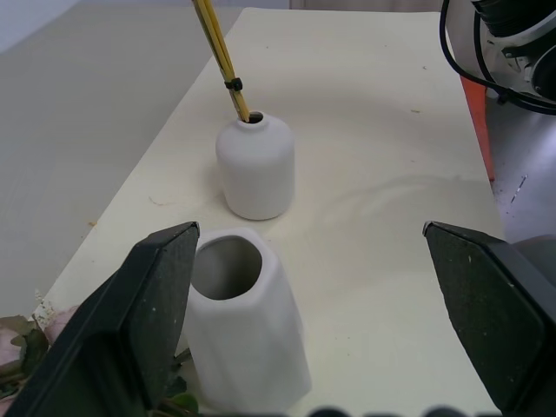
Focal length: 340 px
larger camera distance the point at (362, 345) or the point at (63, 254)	The point at (63, 254)
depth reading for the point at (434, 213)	32.8 cm
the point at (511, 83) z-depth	30.8 cm
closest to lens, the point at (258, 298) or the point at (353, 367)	The point at (258, 298)
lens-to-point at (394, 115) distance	43.6 cm
